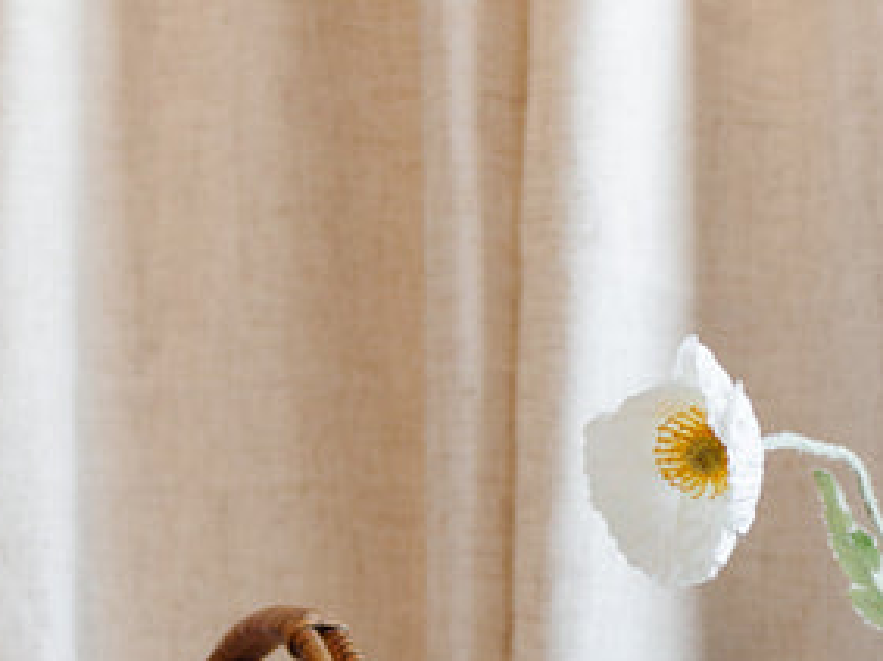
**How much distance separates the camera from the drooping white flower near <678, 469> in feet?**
4.0 ft.

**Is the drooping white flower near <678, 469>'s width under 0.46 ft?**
Yes.

